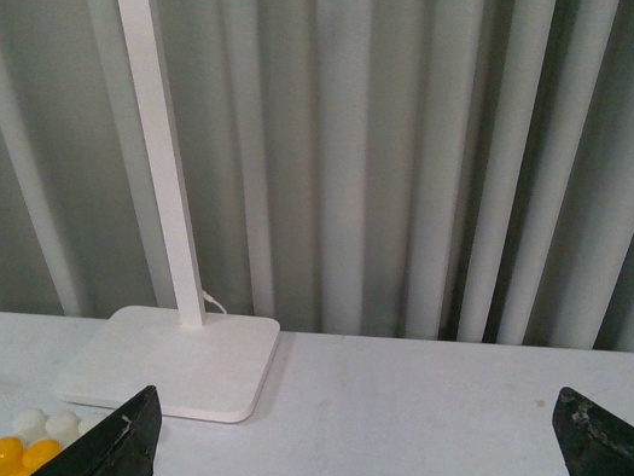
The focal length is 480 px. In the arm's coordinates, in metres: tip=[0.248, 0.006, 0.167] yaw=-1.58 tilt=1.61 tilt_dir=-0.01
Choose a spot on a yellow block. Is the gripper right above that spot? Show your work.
Yellow block: pixel (17, 460)
Spot straight below the gripper: below the image
Gap right in the image ~ -0.263 m
Gap up in the image ~ 0.211 m
Image right, in the arm's axes = (cos(yaw), sin(yaw)) = (cos(-1.58), sin(-1.58)) = (-0.009, -1.000)
Image up, in the arm's axes = (-sin(yaw), cos(yaw)) = (1.000, -0.009)
Move = gap right * image right + gap up * image up = -0.263 * (-0.009, -1.000) + 0.211 * (1.000, -0.009) = (0.213, 0.261) m
Target = tip + move = (0.248, 0.006) + (0.213, 0.261) = (0.461, 0.267) m
Distance to move = sqrt(0.213**2 + 0.261**2) = 0.337 m
Lined up (within 0.02 m)? 0.337 >= 0.02, so no
